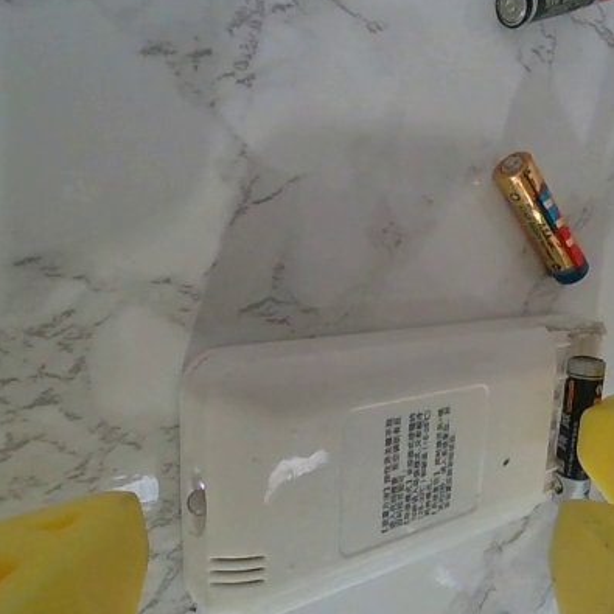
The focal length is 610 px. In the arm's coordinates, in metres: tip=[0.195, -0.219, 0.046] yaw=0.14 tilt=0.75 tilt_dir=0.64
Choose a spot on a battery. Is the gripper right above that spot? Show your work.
Battery: pixel (518, 176)
Going straight down, the gripper lands at: (282, 486)
Offset right in the picture: about 0.077 m
Offset up in the picture: about 0.059 m
Picture right, in the arm's axes = (cos(yaw), sin(yaw)) = (cos(0.14), sin(0.14)) = (0.990, 0.140)
Picture up, in the arm's axes = (-sin(yaw), cos(yaw)) = (-0.140, 0.990)
Move = offset right * picture right + offset up * picture up = 0.077 * (0.990, 0.140) + 0.059 * (-0.140, 0.990) = (0.068, 0.069) m
Target = tip + move = (0.195, -0.219) + (0.068, 0.069) = (0.263, -0.150) m
Length of the move = sqrt(0.068^2 + 0.069^2) = 0.097 m
Lined up (within 0.02 m)? 0.097 >= 0.02, so no
